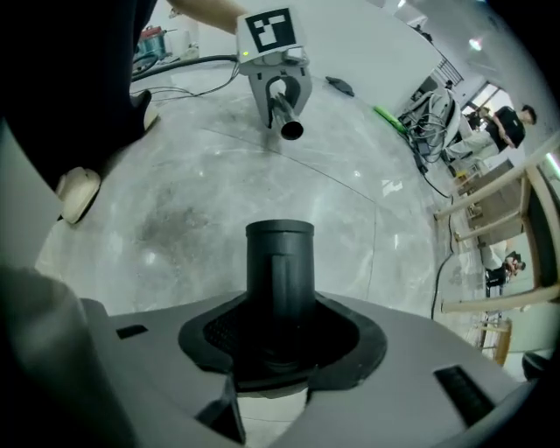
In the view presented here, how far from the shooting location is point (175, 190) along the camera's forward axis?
15.8 cm

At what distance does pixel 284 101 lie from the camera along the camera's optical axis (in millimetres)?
195

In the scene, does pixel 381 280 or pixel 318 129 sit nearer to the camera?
pixel 381 280

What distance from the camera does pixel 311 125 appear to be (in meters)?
0.284

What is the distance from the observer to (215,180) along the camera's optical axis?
177 mm

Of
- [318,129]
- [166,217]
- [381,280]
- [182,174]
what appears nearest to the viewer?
[166,217]

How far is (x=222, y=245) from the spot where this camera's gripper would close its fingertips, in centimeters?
8.4

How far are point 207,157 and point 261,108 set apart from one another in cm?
12.9

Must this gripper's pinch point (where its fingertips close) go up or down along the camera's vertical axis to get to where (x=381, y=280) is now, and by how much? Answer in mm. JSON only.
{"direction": "down", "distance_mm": 46}

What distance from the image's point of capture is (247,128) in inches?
9.13

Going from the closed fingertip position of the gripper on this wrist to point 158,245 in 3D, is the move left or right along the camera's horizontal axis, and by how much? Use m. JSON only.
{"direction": "left", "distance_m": 0.149}

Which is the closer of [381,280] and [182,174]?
[182,174]

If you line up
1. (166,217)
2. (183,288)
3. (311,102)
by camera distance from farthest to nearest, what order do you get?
(311,102) → (166,217) → (183,288)

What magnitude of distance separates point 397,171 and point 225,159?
48.1 centimetres

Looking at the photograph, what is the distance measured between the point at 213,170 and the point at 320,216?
0.181m

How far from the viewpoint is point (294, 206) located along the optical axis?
19.3 cm

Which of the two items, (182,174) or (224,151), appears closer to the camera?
(182,174)

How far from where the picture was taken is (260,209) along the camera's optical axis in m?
0.180

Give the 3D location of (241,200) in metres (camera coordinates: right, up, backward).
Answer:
(-0.055, 0.033, -0.177)

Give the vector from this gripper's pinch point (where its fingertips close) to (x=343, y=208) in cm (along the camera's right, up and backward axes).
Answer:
(11.2, 8.0, -10.6)

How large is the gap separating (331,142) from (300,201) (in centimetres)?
20.0

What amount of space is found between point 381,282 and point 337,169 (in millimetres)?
229

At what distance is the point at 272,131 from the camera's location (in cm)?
24.3

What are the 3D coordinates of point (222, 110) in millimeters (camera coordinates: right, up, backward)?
(-141, 272, -242)

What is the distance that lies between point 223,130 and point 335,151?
242mm

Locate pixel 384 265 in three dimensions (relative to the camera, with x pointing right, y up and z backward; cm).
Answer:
(18.7, -7.5, -19.9)

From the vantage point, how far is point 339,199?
217 millimetres
